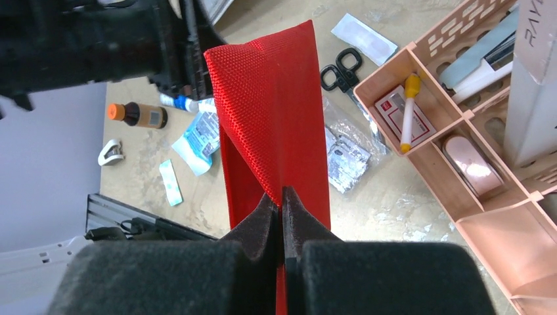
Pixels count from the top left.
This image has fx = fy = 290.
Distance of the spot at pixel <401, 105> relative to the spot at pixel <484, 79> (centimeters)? About 8.2 centimeters
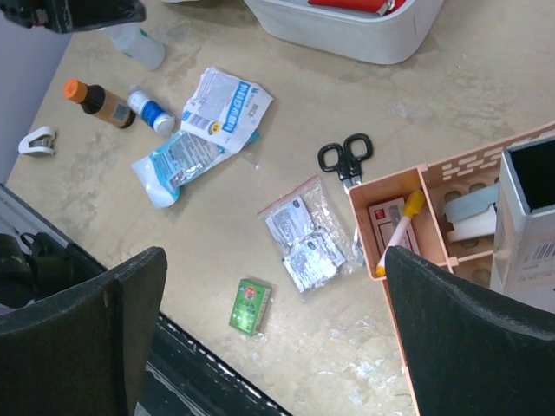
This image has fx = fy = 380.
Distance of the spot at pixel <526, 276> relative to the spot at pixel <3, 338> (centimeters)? About 16.0 centimeters
